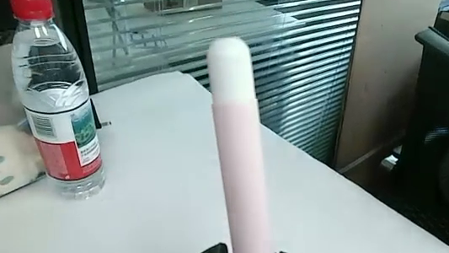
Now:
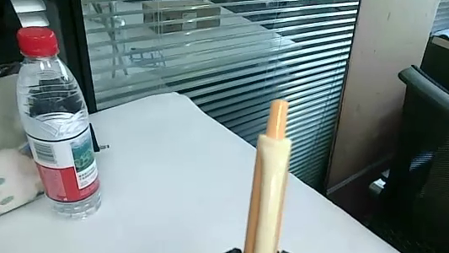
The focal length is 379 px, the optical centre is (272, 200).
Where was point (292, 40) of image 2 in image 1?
[296, 17]
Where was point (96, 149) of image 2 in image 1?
[98, 126]
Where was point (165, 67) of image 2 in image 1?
[166, 45]
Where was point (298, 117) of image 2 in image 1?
[304, 98]
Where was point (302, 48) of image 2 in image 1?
[306, 25]
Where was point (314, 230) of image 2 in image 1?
[327, 205]
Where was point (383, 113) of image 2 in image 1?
[392, 92]
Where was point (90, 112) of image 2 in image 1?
[91, 92]
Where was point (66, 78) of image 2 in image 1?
[64, 46]
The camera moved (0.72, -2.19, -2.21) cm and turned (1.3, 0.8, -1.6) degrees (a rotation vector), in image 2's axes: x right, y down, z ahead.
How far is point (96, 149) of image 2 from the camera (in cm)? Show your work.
Same point in image 1: (98, 126)
Lens distortion: small
Corrected for the turn = (98, 126) rotated by (-1.3, -0.8, 1.6) degrees = (94, 130)
Shift in y = 130 - 149 = -19 px
Pixels from centre = 130 - 200 = -70 px
Depth = (focal length * move down - pixels from centre * move ahead) / shift = (379 * (-2.19) - (-70) * (-2.21)) / (-19) = (-830.01 - 154.7) / (-19) = -984.71 / (-19) = 51.8 cm
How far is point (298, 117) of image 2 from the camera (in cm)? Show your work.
Same point in image 1: (304, 98)
Lens distortion: small
Corrected for the turn = (304, 98) rotated by (-1.3, -0.8, 1.6) degrees = (301, 108)
Shift in y = 108 - 117 = -9 px, too small to triangulate
Depth by eye ≈ 116.7 cm
